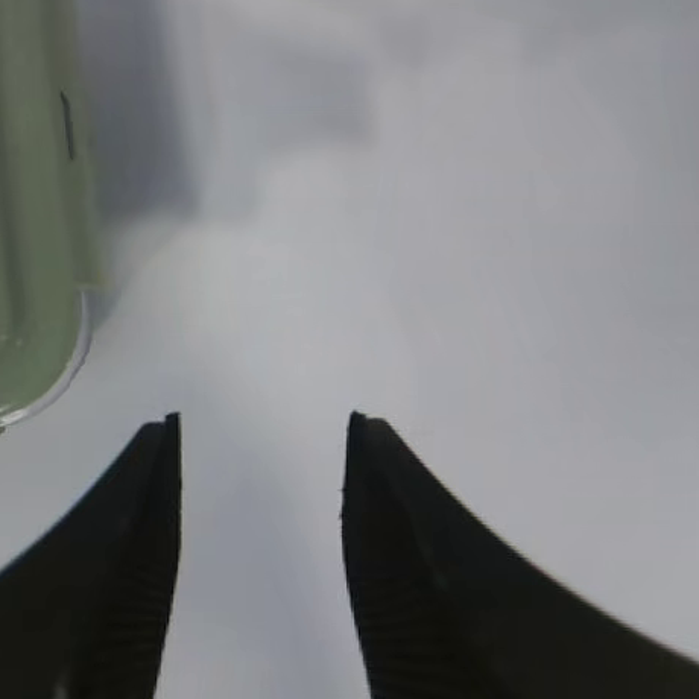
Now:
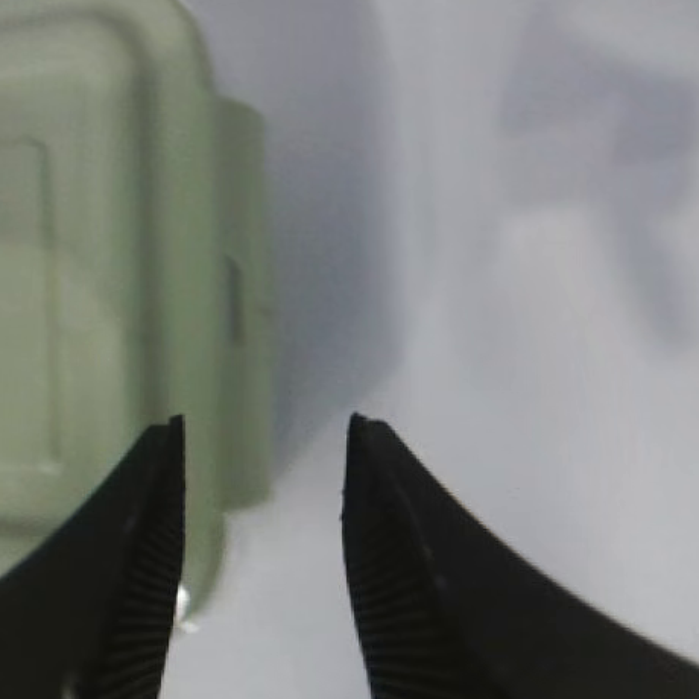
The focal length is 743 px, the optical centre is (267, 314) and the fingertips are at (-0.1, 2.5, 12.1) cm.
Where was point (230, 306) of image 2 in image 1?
[66, 129]
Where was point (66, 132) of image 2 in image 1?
out of view
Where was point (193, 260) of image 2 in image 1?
[33, 90]
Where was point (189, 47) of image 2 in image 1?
out of view
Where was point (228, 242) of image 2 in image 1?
[61, 78]
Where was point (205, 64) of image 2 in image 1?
out of view
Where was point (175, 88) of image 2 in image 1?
out of view
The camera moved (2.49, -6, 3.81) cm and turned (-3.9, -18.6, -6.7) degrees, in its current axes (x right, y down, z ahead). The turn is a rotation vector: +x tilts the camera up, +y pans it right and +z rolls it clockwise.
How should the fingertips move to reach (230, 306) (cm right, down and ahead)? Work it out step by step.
In image 1: (66, 129)
Lens distortion: small
Corrected for the turn = (66, 129) rotated by (3.9, 18.6, 6.7) degrees = (336, 72)
Parallax in y = 72 - 306 = -234 px
Pixels from centre = 72 - 314 = -242 px
Depth = (focal length * move down - pixels from centre * move ahead) / parallax = (743 * (-6) - (-242) * 3.81) / (-234) = (-4458 - (-922.02)) / (-234) = -3535.98 / (-234) = 15.1 cm
Right of the camera = (x - centre x) * depth / focal length = (230 - 267) * 15.1 / 743 = -0.8 cm
Down from the camera = (y - centre y) * depth / focal length = (306 - 314) * 15.1 / 743 = -0.2 cm
From the fingertips = (right, down, depth) - fingertips = (-0.8, -0.2, 15.1) - (-0.1, 2.5, 12.1) = (-0.7, -2.7, 3.0) cm
Between the fingers? no
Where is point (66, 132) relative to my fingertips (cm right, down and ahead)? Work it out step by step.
In image 1: out of view, so can't triangulate
Depth by eye ~ 15.6 cm
Right of the camera = (x - centre x) * depth / focal length = (66 - 267) * 15.6 / 743 = -4.2 cm
Down from the camera = (y - centre y) * depth / focal length = (132 - 314) * 15.6 / 743 = -3.8 cm
From the fingertips = (right, down, depth) - fingertips = (-4.2, -3.8, 15.6) - (-0.1, 2.5, 12.1) = (-4.1, -6.3, 3.5) cm
Between the fingers? no
